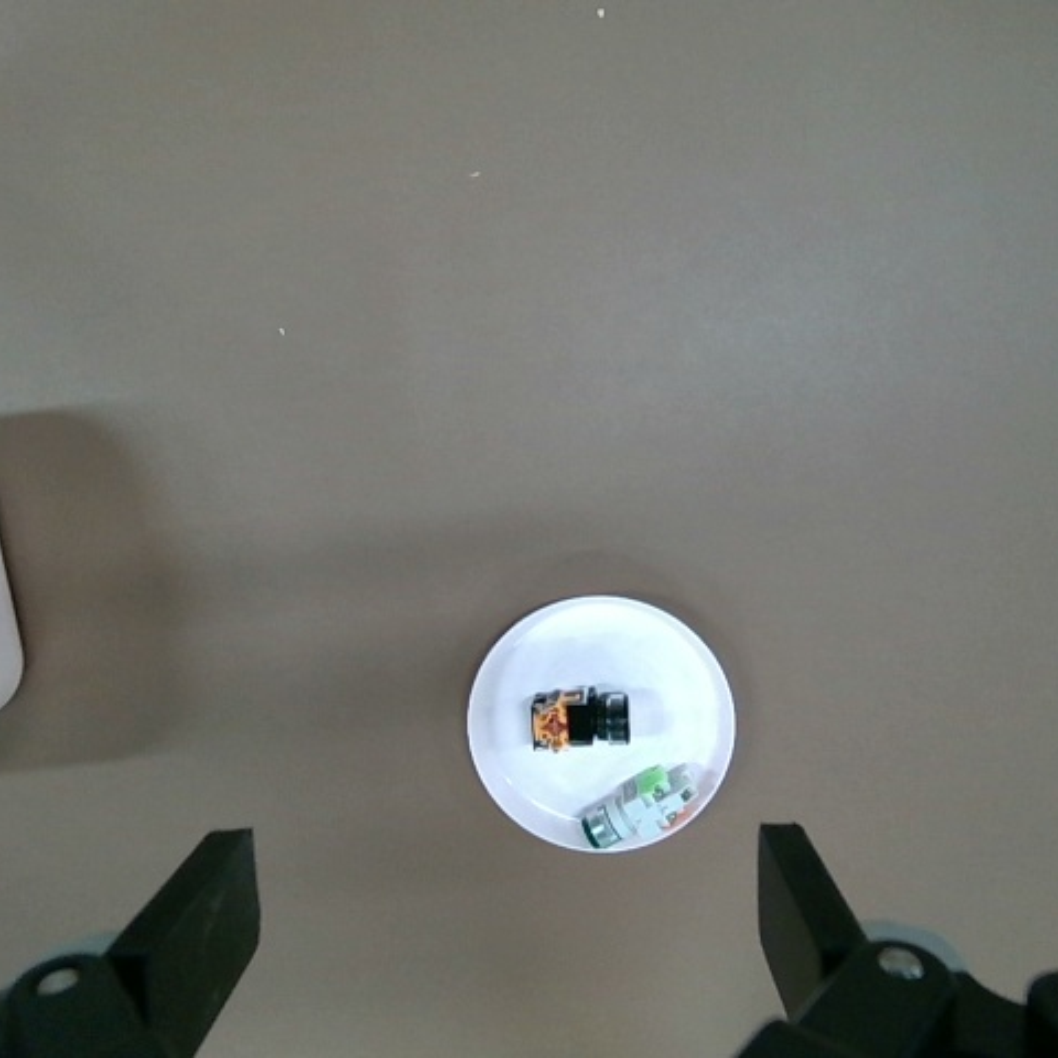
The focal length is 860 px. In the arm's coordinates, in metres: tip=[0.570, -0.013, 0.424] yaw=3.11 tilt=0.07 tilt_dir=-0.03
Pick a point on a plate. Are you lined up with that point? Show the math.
Plate: at (594, 640)
Spot straight below the gripper: (586, 546)
Error right in the picture ~ 0.005 m
Error up in the picture ~ -0.065 m
Picture right, in the arm's axes = (cos(yaw), sin(yaw)) = (cos(3.11), sin(3.11)) = (-1.000, 0.032)
Picture up, in the arm's axes = (-sin(yaw), cos(yaw)) = (-0.032, -1.000)
Move = error right * picture right + error up * picture up = 0.005 * (-1.000, 0.032) + (-0.065) * (-0.032, -1.000) = (-0.003, 0.065) m
Target = tip + move = (0.570, -0.013) + (-0.003, 0.065) = (0.567, 0.052) m
Distance to move = sqrt((-0.003)**2 + 0.065**2) = 0.065 m
Lined up (within 0.02 m)? 0.065 >= 0.02, so no
